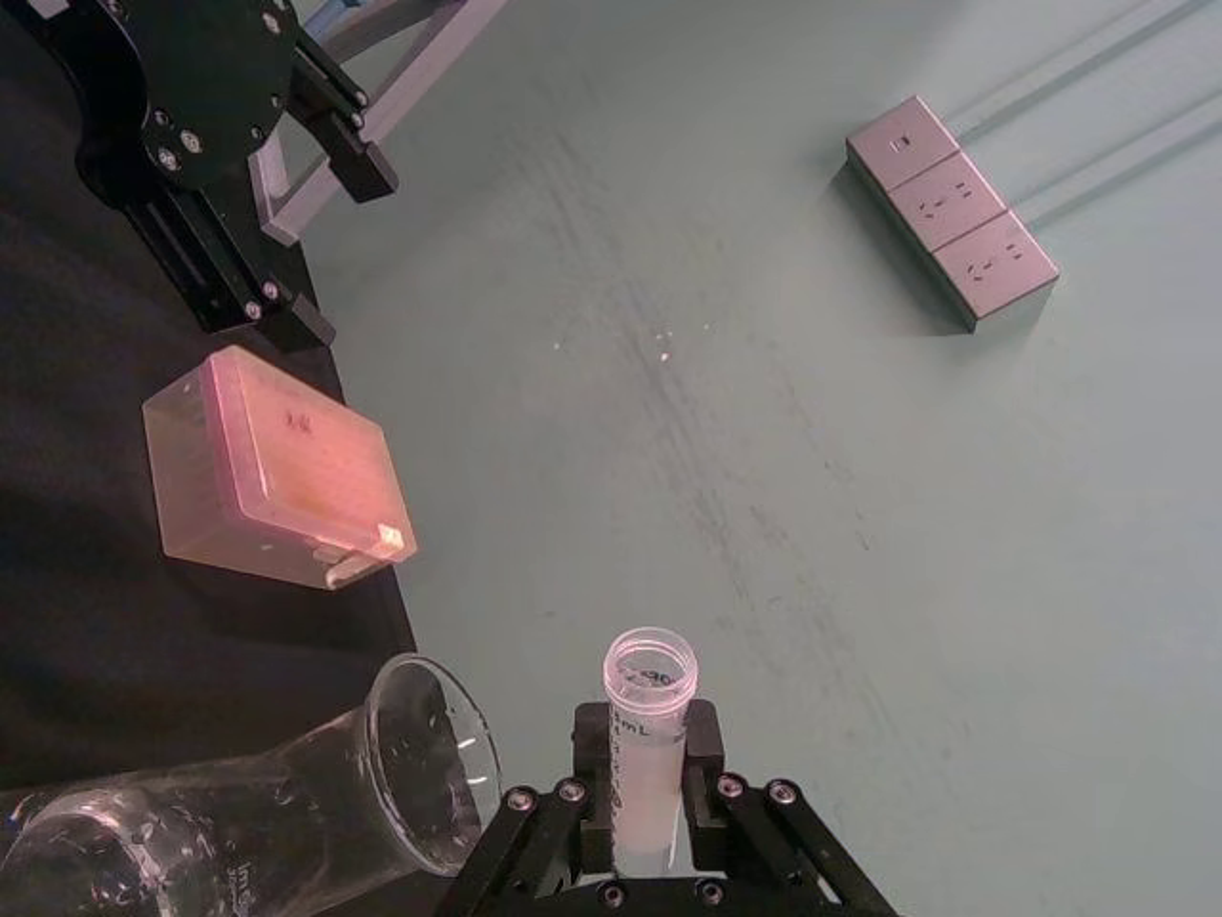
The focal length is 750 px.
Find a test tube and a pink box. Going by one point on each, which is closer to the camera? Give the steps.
Test tube: at (652, 667), depth ≈ 15.0 cm
Pink box: at (273, 478), depth ≈ 31.6 cm
Depths: 15.0 < 31.6
Closer: test tube
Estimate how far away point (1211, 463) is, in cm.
65.2
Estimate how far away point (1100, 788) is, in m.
0.615
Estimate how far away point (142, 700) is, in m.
0.272
